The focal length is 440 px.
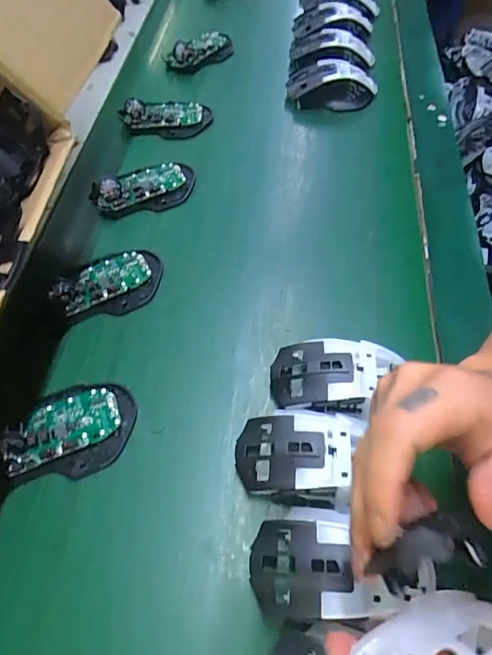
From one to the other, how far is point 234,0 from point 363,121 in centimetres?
36.0

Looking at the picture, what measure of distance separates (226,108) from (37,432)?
461 mm

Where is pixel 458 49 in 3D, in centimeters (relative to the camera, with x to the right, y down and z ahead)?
(39.9, -52.3, 83.4)

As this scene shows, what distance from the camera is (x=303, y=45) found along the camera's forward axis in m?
0.617

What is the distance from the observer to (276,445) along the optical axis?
0.313m

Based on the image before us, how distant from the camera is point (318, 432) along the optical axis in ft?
1.023

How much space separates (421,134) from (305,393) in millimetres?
378

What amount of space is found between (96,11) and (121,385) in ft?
1.278

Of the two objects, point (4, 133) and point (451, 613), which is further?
point (4, 133)

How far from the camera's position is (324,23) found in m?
0.615

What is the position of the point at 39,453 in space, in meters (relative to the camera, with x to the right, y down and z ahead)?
(-0.155, 0.094, 0.332)

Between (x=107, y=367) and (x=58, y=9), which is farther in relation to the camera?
(x=58, y=9)

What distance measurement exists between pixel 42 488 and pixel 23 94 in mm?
303

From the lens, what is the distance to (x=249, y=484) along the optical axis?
31.0cm

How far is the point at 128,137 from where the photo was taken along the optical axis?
1.839ft

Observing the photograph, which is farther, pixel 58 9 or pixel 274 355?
pixel 58 9

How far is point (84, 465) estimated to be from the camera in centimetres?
33.8

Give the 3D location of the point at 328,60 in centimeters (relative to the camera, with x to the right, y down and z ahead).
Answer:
(10.5, -33.9, 56.3)

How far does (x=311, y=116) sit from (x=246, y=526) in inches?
19.44

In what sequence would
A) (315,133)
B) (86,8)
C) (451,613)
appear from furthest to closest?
(315,133)
(86,8)
(451,613)

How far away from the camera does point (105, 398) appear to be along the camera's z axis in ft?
1.177

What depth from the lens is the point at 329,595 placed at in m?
0.259

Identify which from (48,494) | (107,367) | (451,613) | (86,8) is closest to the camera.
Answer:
(451,613)
